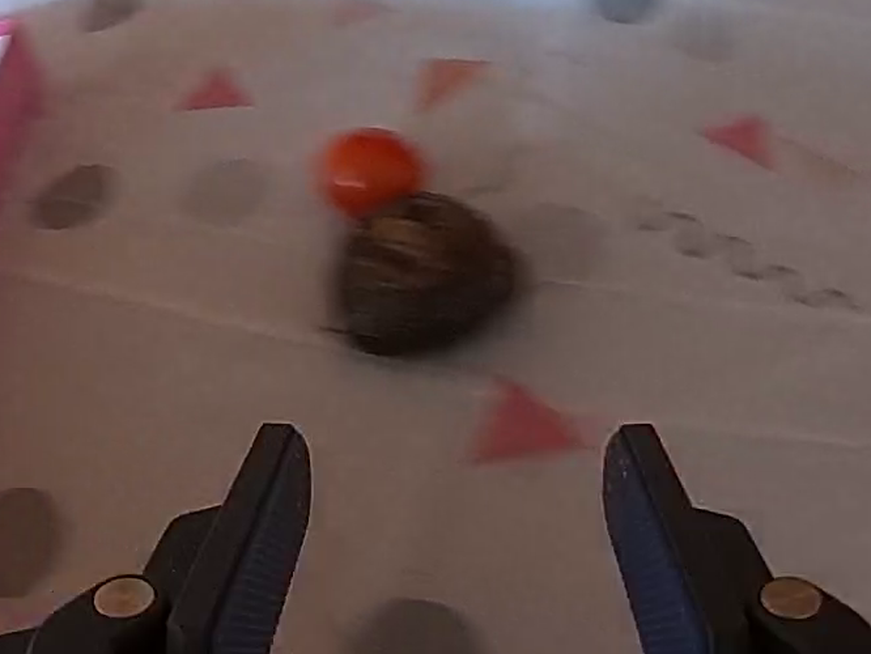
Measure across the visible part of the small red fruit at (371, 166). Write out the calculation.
Physical span: about 2.9 cm
Opposite edges: (321, 190), (413, 147)
Apparent span = sqrt((413 - 321)^2 + (190 - 147)^2) = 102 px
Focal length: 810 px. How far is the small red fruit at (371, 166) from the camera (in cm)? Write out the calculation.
Depth = focal length * physical span / apparent span = 810 * 2.9 / 102 = 23.0 cm
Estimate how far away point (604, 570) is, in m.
0.16
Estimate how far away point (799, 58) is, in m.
0.27
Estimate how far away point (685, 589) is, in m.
0.08
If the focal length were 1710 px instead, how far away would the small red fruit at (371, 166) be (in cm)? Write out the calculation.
Depth = focal length * physical span / apparent span = 1710 * 2.9 / 102 = 48.6 cm
